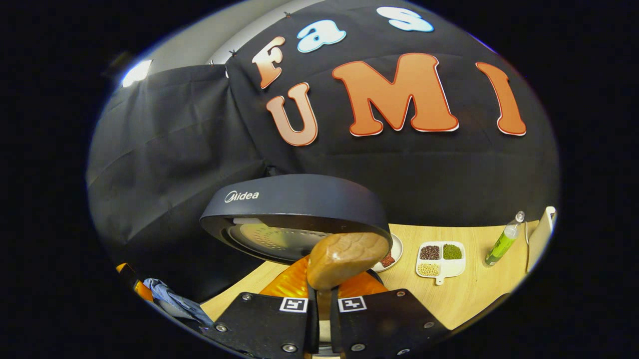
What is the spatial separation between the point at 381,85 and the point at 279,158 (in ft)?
2.126

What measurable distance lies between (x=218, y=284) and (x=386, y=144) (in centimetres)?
129.8

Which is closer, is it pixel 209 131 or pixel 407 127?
pixel 407 127

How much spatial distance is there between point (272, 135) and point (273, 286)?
0.844 meters

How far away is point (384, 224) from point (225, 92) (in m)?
1.268

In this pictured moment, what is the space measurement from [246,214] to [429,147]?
1.780ft

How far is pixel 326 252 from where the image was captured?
0.085m

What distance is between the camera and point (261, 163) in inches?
37.99

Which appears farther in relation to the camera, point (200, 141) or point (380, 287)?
point (200, 141)

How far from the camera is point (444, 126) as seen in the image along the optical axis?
36.1 centimetres

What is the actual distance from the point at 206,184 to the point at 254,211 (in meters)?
1.012

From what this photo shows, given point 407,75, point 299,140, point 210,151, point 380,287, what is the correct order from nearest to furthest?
point 380,287 → point 407,75 → point 299,140 → point 210,151

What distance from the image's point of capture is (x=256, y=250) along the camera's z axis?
217 mm

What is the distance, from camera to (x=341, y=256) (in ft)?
0.263

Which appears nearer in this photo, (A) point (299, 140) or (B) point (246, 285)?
(B) point (246, 285)

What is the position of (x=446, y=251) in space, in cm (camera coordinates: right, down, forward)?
(37.9, 23.6, 33.3)

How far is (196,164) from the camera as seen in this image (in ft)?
2.512

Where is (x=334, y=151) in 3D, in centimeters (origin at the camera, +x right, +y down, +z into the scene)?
(5.3, -14.6, 63.8)

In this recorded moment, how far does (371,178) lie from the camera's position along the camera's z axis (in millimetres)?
605

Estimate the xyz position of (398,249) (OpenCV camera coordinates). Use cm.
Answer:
(24.5, 24.0, 42.9)

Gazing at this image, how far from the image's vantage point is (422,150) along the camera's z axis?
445 mm

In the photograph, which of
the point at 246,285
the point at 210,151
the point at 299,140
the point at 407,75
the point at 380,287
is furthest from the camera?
the point at 210,151

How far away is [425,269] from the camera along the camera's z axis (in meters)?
0.310
